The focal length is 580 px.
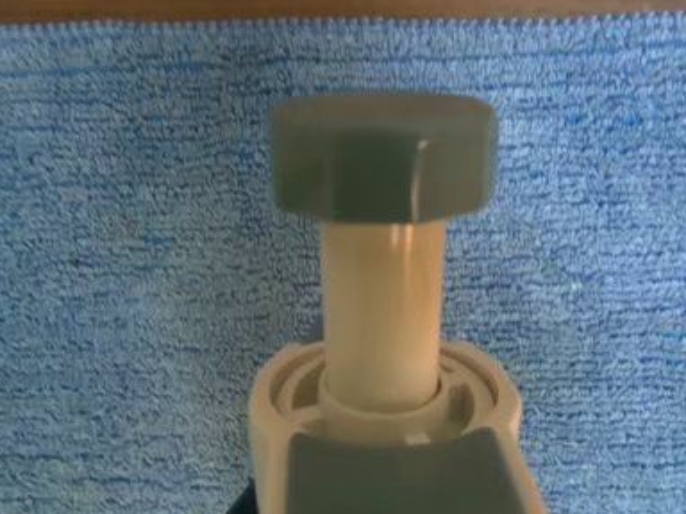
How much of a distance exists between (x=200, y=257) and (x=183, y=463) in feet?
0.202

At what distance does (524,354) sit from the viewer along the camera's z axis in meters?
0.154

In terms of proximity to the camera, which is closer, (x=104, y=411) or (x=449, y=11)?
(x=449, y=11)

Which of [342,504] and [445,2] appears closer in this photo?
[342,504]

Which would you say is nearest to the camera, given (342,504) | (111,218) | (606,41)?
(342,504)

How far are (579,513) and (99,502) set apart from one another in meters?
0.141

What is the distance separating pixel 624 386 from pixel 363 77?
10.7 cm

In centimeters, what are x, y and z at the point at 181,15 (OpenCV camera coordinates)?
(-4.1, -6.1, 14.9)

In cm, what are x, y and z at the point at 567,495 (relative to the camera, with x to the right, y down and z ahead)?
(6.4, 6.8, 15.9)

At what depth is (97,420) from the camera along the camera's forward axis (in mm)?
169

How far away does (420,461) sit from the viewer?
0.070 m

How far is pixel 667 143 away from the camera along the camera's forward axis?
0.139m

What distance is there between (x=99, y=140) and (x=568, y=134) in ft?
0.394

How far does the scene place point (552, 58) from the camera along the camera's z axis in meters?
0.140

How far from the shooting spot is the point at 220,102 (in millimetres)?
149

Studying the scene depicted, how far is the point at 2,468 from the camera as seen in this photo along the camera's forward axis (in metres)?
0.174

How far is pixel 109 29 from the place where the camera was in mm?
150

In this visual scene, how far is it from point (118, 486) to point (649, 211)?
0.548 ft

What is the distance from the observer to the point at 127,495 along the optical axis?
0.172 m

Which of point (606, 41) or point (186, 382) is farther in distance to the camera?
point (186, 382)

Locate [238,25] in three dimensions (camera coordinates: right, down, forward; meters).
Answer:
(-0.026, -0.058, 0.147)

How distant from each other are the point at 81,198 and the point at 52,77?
1.24 inches

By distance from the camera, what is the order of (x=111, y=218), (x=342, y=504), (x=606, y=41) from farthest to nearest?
(x=111, y=218), (x=606, y=41), (x=342, y=504)
